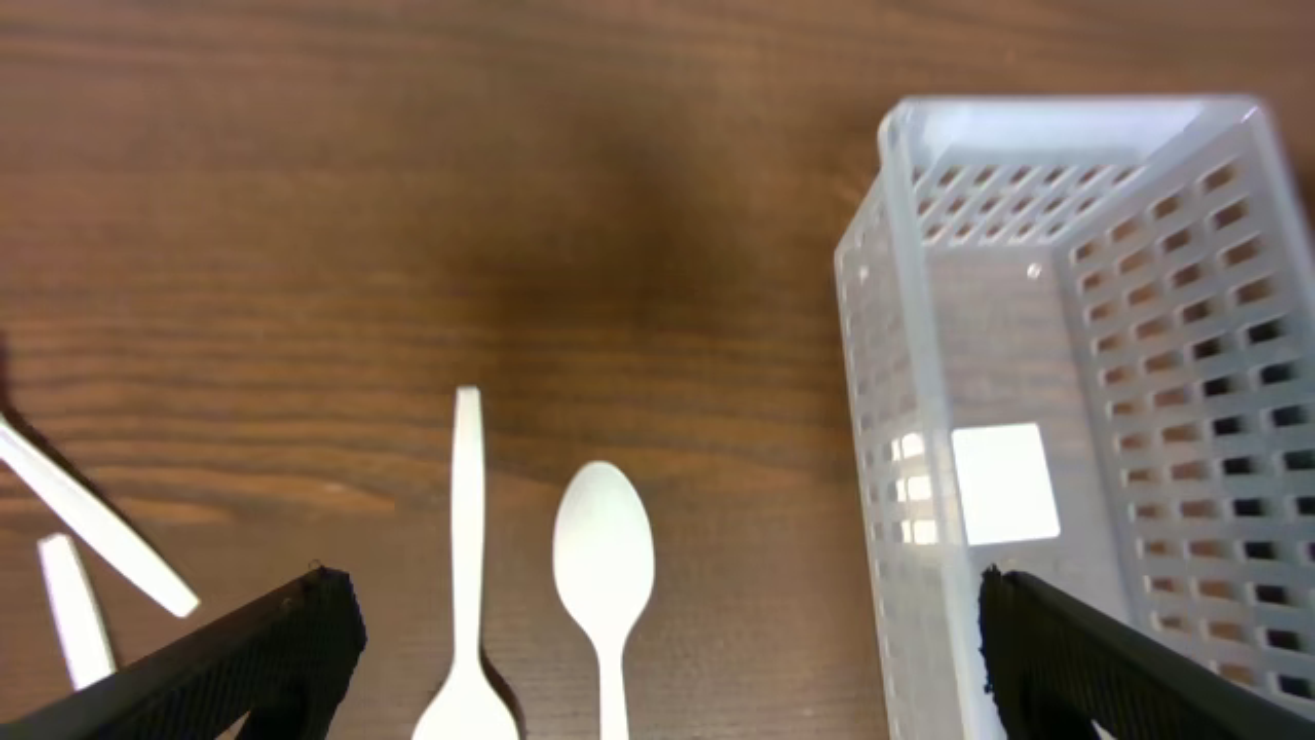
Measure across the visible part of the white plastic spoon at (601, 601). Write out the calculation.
Real span ≈ 3.1 cm
Edges: (564, 601), (646, 601)
Apparent span = 646 - 564 = 82 px
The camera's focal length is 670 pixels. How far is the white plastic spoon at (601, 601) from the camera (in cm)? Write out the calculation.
Distance = focal length * real span / apparent span = 670 * 3.1 / 82 = 25.3 cm
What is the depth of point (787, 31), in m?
0.322
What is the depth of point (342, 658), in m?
0.093
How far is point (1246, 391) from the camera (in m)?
0.223
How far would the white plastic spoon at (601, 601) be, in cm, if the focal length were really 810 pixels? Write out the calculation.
Distance = focal length * real span / apparent span = 810 * 3.1 / 82 = 30.6 cm
